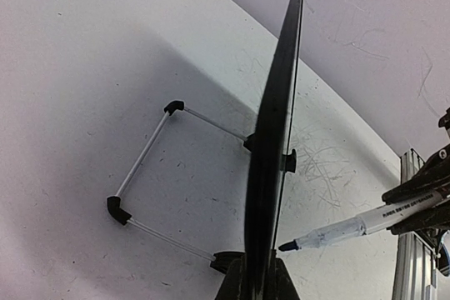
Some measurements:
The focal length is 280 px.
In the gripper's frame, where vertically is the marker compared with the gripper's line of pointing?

0.005m up

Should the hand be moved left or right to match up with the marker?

Right

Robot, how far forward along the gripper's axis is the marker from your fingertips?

0.017m

